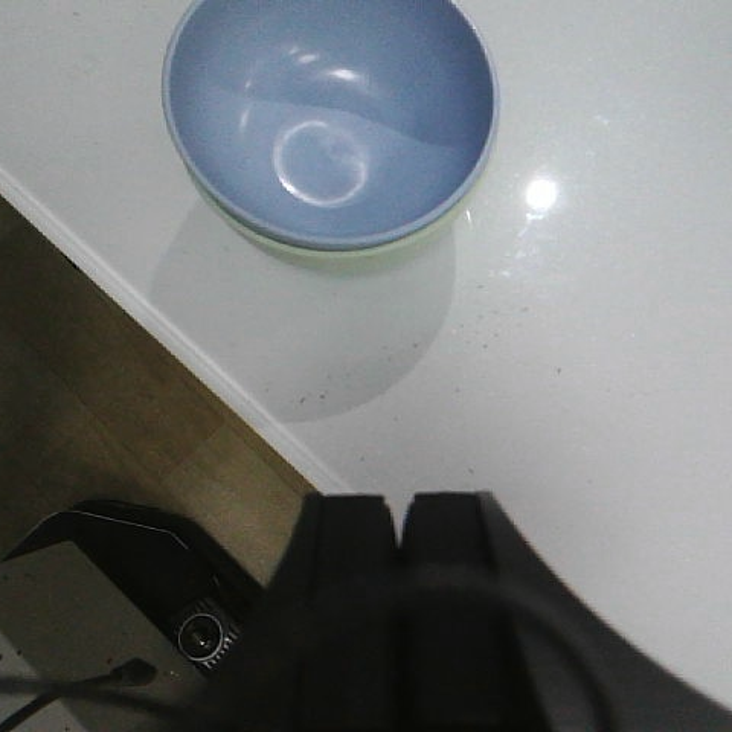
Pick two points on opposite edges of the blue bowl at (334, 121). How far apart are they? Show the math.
Actual span ≈ 12.9 cm
Edges: (168, 125), (494, 125)
Span in the image = 494 - 168 = 326 px
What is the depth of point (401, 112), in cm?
35.8
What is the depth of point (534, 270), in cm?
35.7
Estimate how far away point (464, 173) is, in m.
0.315
